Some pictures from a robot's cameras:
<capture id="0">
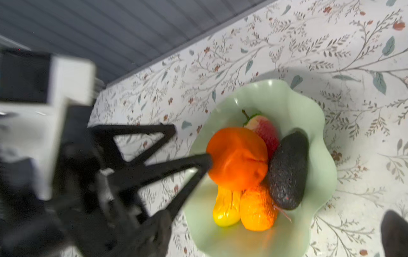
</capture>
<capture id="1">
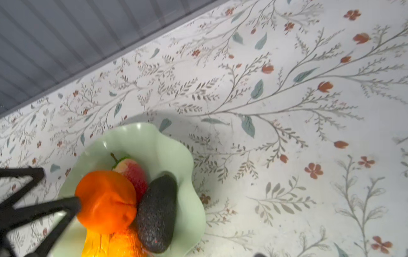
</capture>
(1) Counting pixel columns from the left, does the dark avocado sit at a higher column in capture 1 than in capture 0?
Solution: No.
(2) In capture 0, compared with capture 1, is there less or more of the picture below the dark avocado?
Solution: More.
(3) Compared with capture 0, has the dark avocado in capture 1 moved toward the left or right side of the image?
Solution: Left.
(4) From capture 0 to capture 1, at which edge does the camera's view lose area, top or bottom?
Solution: Bottom.
